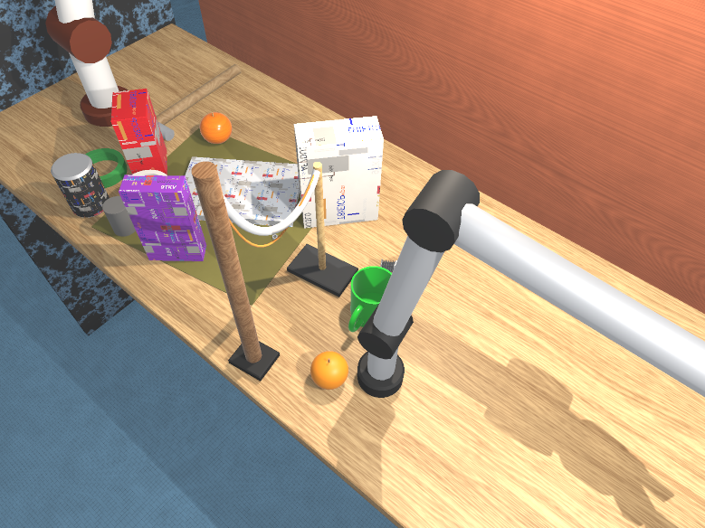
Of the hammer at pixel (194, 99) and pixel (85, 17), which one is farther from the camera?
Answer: The hammer at pixel (194, 99), I'd say.
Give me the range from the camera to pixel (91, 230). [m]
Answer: It's roughly 1.102 m from the lens.
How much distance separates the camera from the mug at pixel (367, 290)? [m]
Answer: About 1.010 m.
